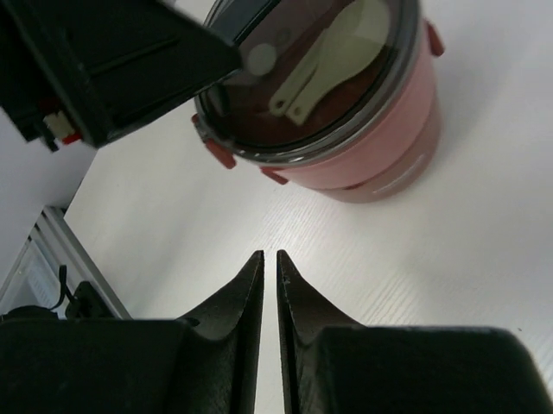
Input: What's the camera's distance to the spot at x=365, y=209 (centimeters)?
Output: I'd say 33.8 cm.
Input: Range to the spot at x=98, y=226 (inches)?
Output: The camera is 21.7 in from the spot at x=98, y=226.
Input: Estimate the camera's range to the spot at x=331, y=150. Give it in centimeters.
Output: It's about 18.9 cm away.
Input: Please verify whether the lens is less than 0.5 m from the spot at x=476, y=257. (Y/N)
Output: Y
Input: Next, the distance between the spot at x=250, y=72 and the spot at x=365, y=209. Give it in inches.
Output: About 7.4 in apart.
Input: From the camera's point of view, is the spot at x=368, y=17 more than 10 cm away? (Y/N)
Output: Y
